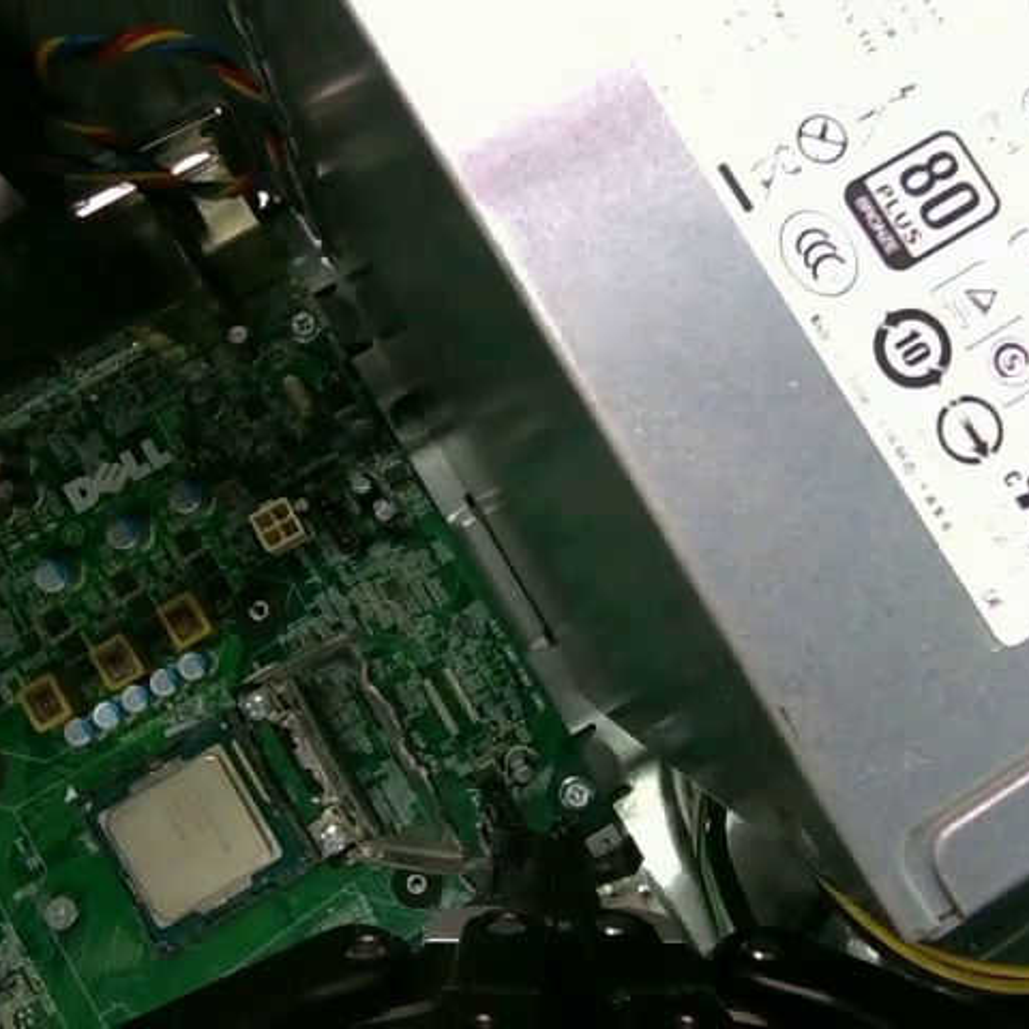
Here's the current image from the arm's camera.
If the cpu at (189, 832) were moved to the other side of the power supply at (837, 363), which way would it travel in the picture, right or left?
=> Right
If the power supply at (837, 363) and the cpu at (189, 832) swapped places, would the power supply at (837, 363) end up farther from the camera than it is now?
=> Yes
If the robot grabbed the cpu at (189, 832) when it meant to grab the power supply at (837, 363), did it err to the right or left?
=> Left
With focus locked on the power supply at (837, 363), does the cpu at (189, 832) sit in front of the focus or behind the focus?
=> Behind the focus
